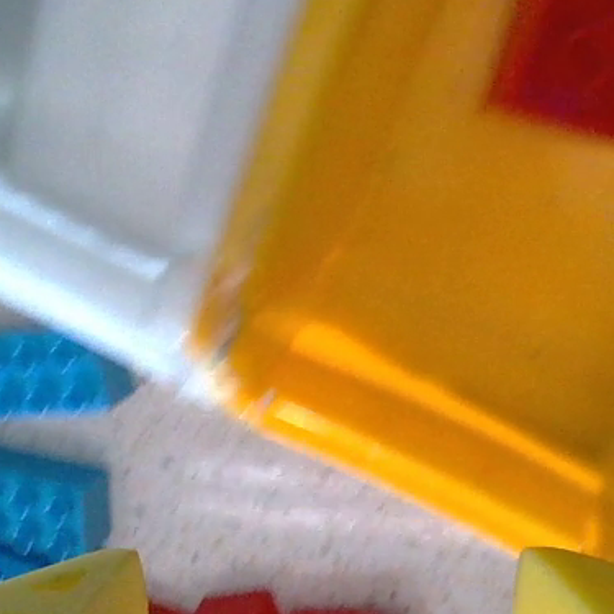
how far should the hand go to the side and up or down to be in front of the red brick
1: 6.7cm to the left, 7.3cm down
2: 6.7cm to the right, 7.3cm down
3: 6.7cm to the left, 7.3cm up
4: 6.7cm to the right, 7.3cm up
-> 4
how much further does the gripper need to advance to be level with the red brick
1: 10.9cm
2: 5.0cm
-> 1
